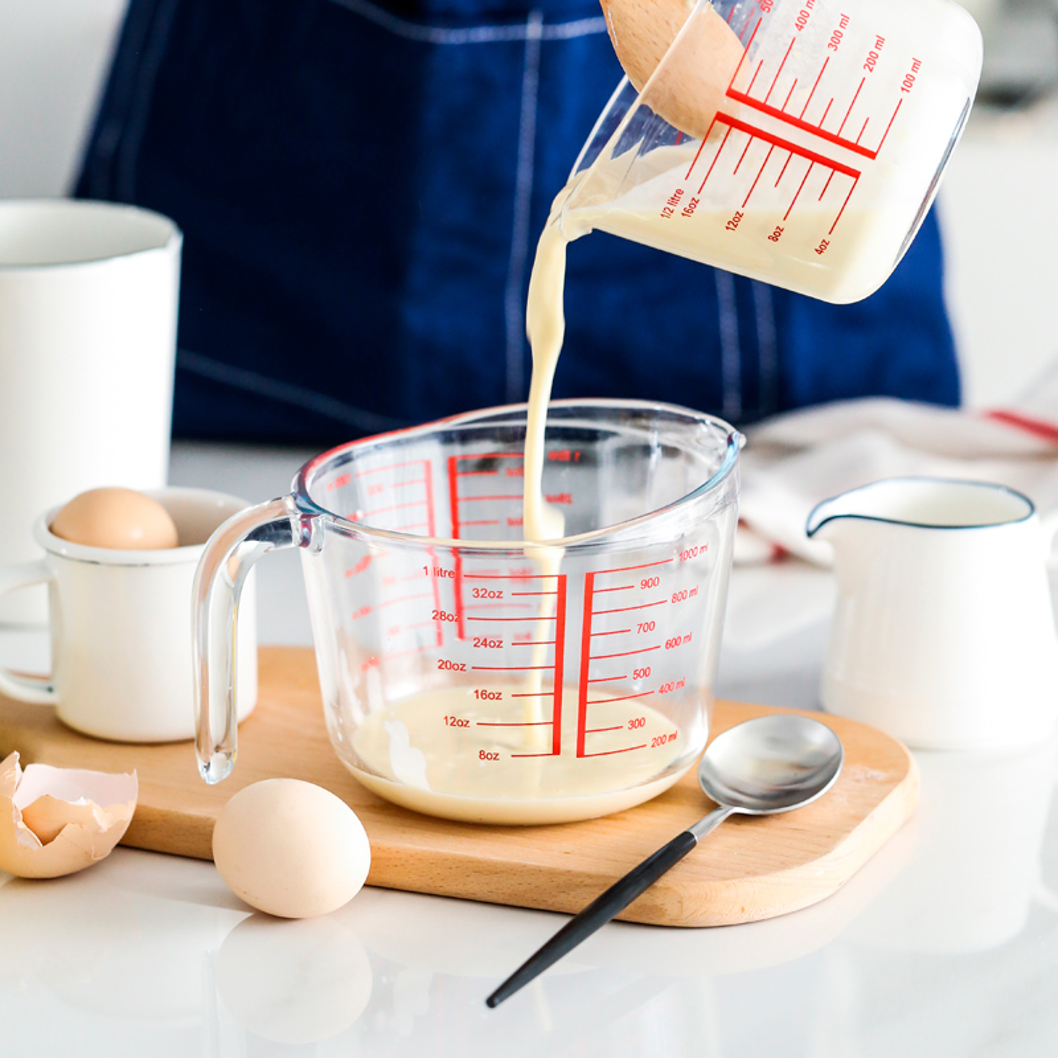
1. Camera-to-brown egg near (115, 521) range, in centimeters? No need to be exact. Don't use digits.
seventy-eight centimetres
2. In the actual world, the small glass measuring jug near (500, 607) is how far from the pitcher handle near (224, 620), in centimeters? No need to be exact. Don't use digits.
nine centimetres
3. what is distance of the metal spoon to the camera
I need it in centimeters. No need to be exact. Don't use digits.
seventy-four centimetres
4. Is the pitcher handle near (224, 620) at less than 120 centimetres from the camera? Reply YES or NO.
YES
5. Camera distance of the small glass measuring jug near (500, 607), in centimeters? No need to be exact. Don't use digits.
seventy-one centimetres
6. Out of point (796, 1) and point (930, 710), which is closer in?
point (796, 1)
7. how far is it the brown egg near (115, 521) to the metal spoon near (729, 782)
I need it in centimeters. No need to be exact. Don't use digits.
twenty-three centimetres
8. Between point (479, 511) and point (742, 97), what's closest to the camera?
point (742, 97)
